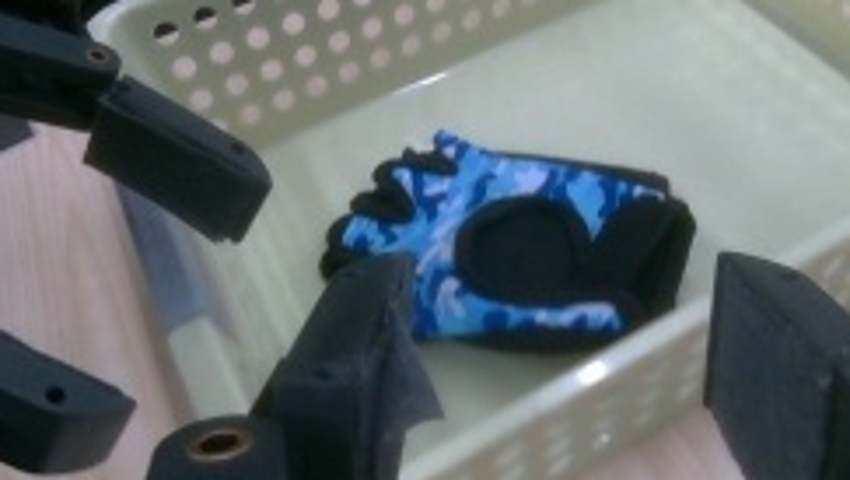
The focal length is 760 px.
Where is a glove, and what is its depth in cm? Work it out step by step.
Position in the image: (547, 240)
Edges: (348, 217), (677, 285)
Size in the image = √((677 − 348)² + (285 − 217)²) = 336 px
Real size ≈ 12.0 cm
Distance = focal length × real size ÷ size in the image = 760 × 12.0 ÷ 336 = 27.1 cm
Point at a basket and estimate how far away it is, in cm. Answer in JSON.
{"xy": [613, 1], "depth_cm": 36.9}
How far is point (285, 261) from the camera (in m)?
0.296
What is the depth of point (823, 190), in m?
0.292
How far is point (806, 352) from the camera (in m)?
0.076
